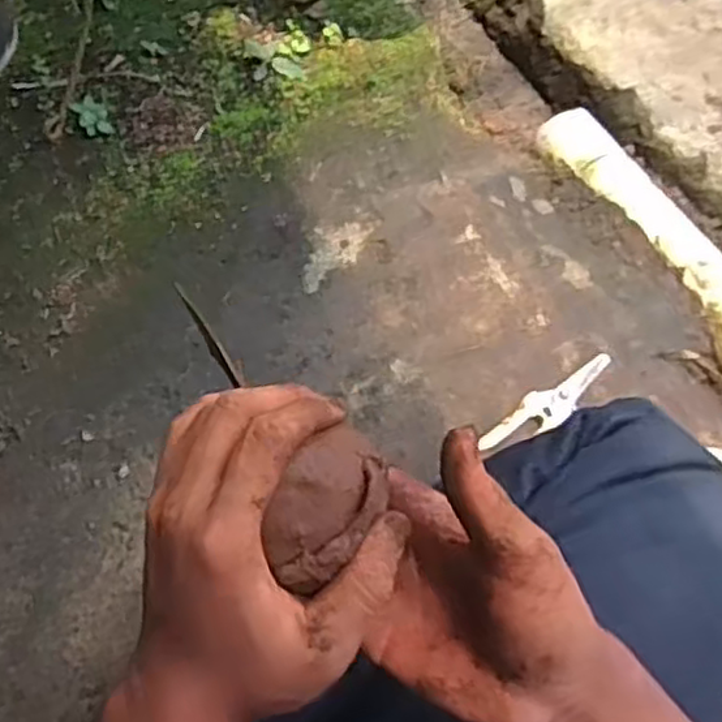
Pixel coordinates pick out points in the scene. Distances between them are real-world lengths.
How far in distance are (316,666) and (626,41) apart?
42.41 inches

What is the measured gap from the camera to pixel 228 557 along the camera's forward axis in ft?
1.041

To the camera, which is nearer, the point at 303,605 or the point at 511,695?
the point at 303,605

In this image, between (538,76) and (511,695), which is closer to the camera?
(511,695)

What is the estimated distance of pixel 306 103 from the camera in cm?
107.4

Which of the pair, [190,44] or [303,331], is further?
[190,44]

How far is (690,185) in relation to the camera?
1101 millimetres

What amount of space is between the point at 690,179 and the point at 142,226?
2.237 feet

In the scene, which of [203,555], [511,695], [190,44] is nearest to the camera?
[203,555]

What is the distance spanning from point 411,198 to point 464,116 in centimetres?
23.9

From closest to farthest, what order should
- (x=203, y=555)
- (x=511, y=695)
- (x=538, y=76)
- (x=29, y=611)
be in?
(x=203, y=555) → (x=511, y=695) → (x=29, y=611) → (x=538, y=76)

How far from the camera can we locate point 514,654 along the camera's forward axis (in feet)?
1.189

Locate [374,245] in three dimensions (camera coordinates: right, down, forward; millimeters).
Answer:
(13, -140, 996)

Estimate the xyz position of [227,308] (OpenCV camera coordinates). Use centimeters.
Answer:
(-15.6, -6.1, 93.7)

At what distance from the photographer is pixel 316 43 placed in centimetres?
111.5

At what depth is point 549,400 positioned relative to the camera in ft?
3.060

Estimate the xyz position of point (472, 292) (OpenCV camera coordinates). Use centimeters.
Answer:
(12.2, -8.1, 98.2)

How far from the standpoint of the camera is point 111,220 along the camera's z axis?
964 mm

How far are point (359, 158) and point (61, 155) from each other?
1.251ft

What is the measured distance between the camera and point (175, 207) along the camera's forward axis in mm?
979

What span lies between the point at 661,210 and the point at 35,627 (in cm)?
87.0

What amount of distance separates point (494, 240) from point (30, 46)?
68.3cm

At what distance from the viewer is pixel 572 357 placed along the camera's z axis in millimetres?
957
